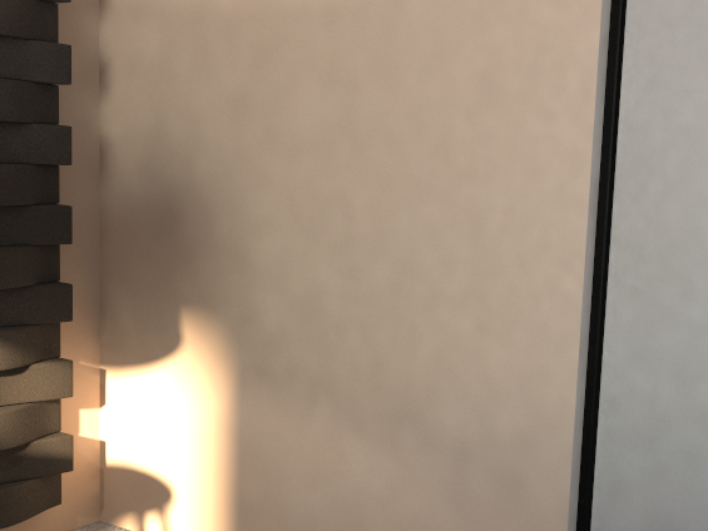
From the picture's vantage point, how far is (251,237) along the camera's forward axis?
2.82 m

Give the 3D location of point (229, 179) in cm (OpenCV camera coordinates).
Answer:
(-30, -21, 286)

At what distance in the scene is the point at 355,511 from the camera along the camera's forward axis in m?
2.67

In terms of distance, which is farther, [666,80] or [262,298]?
[262,298]

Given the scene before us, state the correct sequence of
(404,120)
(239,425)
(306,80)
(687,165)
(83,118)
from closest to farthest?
(687,165), (404,120), (306,80), (239,425), (83,118)

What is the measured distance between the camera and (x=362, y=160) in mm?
2593

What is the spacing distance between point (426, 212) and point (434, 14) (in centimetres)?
43

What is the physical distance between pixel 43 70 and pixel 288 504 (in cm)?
122

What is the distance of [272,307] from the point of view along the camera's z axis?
2796 millimetres

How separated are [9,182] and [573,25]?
4.65 ft

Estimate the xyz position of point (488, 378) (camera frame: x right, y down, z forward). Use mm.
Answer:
(292, 249, 2411)

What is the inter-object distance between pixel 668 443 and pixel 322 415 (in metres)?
0.89

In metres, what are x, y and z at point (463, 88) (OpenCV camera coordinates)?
(0.24, -0.38, 2.41)

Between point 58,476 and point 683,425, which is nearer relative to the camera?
point 683,425

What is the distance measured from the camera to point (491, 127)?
2369 millimetres

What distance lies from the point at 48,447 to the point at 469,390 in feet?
3.89

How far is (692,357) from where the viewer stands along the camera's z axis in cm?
216

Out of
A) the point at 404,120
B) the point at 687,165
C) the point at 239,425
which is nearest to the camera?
the point at 687,165

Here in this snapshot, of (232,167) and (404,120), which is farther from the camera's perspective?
(232,167)

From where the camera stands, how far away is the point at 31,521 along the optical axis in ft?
10.1

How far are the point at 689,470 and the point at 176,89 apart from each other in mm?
1617

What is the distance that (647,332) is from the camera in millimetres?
2221

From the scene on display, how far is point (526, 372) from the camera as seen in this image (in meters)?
2.35
